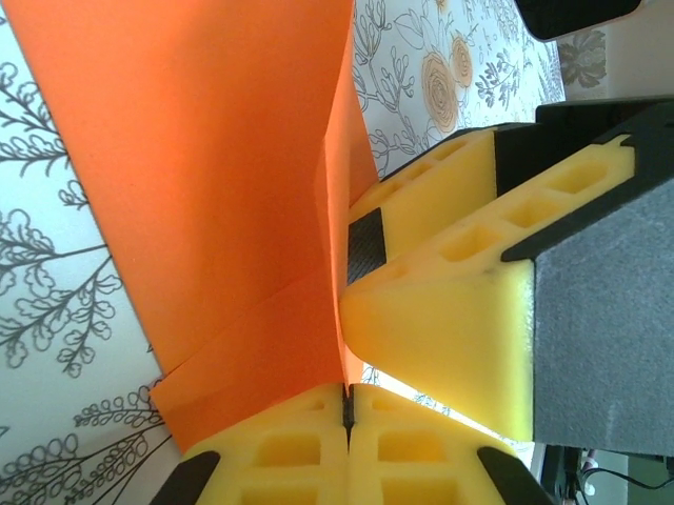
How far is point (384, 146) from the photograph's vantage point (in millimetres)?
154

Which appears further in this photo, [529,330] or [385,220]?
[385,220]

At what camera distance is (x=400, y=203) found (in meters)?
0.116

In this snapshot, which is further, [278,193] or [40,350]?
[278,193]

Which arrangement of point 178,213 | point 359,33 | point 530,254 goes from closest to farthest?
point 530,254
point 178,213
point 359,33

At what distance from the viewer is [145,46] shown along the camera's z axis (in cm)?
8.2

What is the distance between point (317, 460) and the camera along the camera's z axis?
6.4 centimetres

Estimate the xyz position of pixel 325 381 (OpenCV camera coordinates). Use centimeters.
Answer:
(-0.4, 3.2, 10.2)

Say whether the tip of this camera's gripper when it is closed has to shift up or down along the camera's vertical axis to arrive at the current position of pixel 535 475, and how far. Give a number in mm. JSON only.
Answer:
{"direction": "down", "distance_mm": 128}

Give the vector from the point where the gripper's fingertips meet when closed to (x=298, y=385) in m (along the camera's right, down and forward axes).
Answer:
(-0.012, -0.002, 0.006)

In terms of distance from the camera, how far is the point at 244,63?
102 mm

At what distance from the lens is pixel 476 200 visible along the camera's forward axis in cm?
12.1

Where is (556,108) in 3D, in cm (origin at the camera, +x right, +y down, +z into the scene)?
(6.3, -4.2, 11.8)

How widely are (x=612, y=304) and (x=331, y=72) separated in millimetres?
94

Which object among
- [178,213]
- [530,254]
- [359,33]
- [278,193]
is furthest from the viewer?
[359,33]

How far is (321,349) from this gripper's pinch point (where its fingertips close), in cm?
1.5

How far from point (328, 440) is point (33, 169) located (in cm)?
6.6

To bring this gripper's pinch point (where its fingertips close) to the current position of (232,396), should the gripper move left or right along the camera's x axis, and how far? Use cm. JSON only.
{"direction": "left", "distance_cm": 2.6}

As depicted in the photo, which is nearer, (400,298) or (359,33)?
(400,298)

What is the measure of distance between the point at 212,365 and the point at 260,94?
2.66 inches

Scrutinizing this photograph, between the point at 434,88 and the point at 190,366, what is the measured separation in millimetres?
164

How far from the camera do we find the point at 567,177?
0.078 m

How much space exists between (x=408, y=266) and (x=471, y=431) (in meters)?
0.031

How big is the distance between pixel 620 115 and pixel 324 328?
0.295 feet

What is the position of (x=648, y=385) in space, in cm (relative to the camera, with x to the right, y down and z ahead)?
(5.4, 2.3, 7.1)

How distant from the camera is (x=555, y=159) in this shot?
0.401 ft

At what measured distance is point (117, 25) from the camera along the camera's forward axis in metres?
0.078
